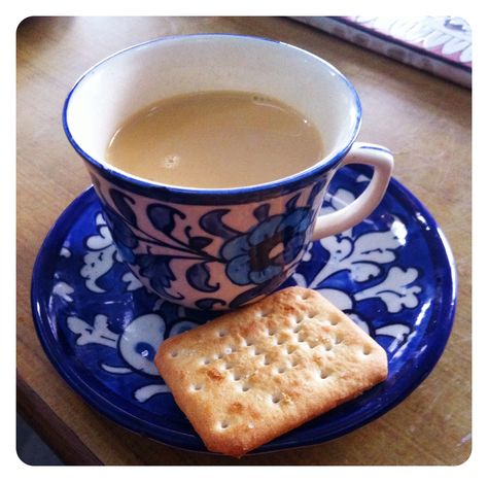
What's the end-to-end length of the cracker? Around 6.3 centimeters
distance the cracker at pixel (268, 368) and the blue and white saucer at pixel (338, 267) Around 5.8 centimeters
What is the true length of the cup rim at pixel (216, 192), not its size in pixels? Around 8.5 centimeters
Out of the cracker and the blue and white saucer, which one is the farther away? The blue and white saucer
